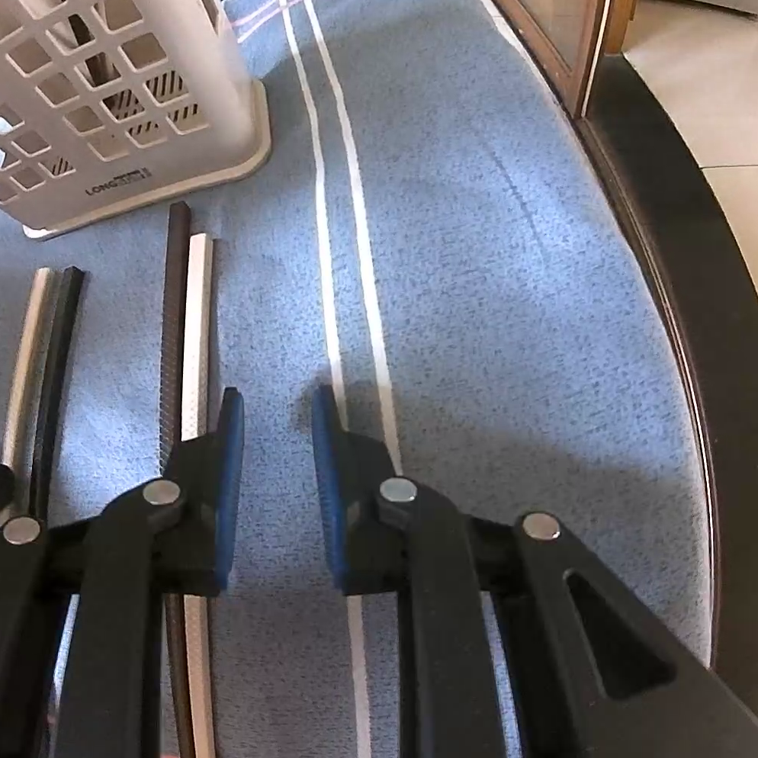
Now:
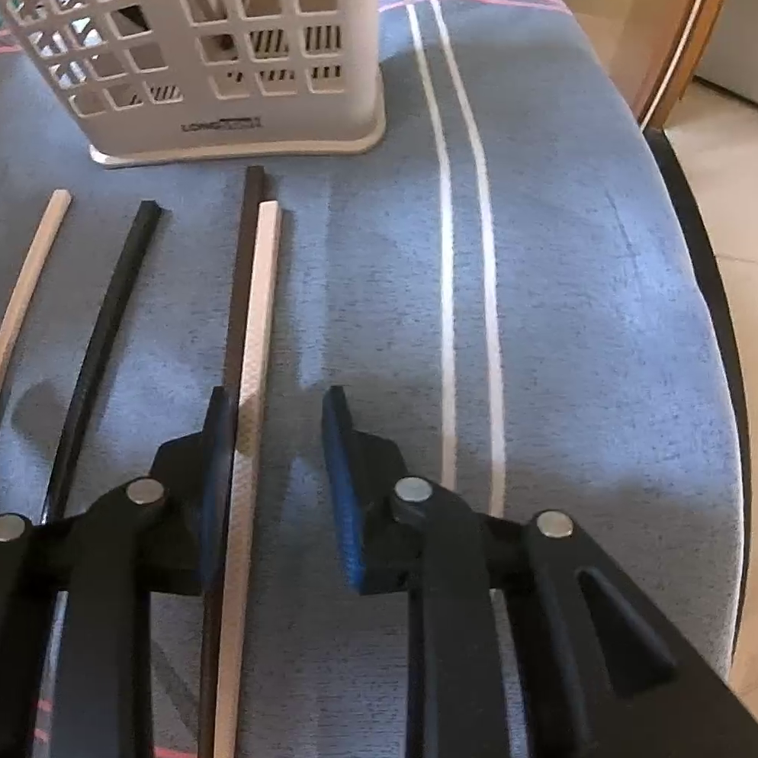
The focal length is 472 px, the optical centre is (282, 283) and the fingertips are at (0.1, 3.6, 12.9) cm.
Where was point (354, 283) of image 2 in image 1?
[246, 308]
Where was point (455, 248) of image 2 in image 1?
[333, 252]
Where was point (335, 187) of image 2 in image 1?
[225, 219]
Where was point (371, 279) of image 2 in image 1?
[261, 300]
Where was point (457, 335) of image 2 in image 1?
[341, 340]
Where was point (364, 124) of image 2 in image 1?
[245, 147]
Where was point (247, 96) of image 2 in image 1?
[127, 153]
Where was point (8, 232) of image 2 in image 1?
out of view
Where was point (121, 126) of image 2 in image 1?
[36, 203]
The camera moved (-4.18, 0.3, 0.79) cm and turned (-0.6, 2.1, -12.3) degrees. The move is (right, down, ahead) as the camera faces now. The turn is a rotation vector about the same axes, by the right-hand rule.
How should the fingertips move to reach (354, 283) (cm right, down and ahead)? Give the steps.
Same point in image 1: (246, 308)
Lens distortion: small
With the camera's turn undone = (246, 308) rotated by (0.6, -2.1, 12.3) degrees = (225, 293)
Disparity in x = 225 - 354 = -129 px
Pixels from centre = 225 - 282 = -57 px
Depth = (focal length × move right - pixels from centre × move ahead) / disparity = (472 × (-4.18) - (-57) × 0.79) / (-129) = (-1972.96 - (-45.03)) / (-129) = -1927.93 / (-129) = 14.9 cm
Right of the camera = (x - centre x) × depth / focal length = (354 - 282) × 14.9 / 472 = 2.3 cm
Down from the camera = (y - centre y) × depth / focal length = (283 - 283) × 14.9 / 472 = 0.0 cm
From the fingertips = (right, down, depth) - fingertips = (2.3, 0.0, 14.9) - (0.1, 3.6, 12.9) = (2.2, -3.6, 2.0) cm
Between the fingers? no
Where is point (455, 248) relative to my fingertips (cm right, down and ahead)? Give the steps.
Same point in image 1: (333, 252)
Lens distortion: small
With the camera's turn undone = (333, 252) rotated by (0.6, -2.1, 12.3) degrees = (322, 257)
Disparity in x = 322 - 455 = -133 px
Pixels from centre = 322 - 282 = 40 px
Depth = (focal length × move right - pixels from centre × move ahead) / disparity = (472 × (-4.18) - 40 × 0.79) / (-133) = (-1972.96 - 31.6) / (-133) = -2004.56 / (-133) = 15.1 cm
Right of the camera ≈ 5.8 cm
Down from the camera ≈ -1.2 cm
From the fingertips = (right, down, depth) - fingertips = (5.8, -1.2, 15.1) - (0.1, 3.6, 12.9) = (5.7, -4.8, 2.2) cm
Between the fingers? no
